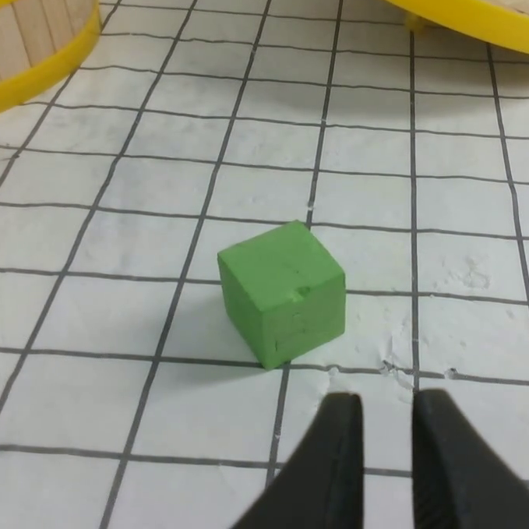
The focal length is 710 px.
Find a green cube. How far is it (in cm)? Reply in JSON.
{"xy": [281, 273], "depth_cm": 24.6}
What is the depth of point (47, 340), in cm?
26.6
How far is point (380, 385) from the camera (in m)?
0.26
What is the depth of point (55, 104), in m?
0.38
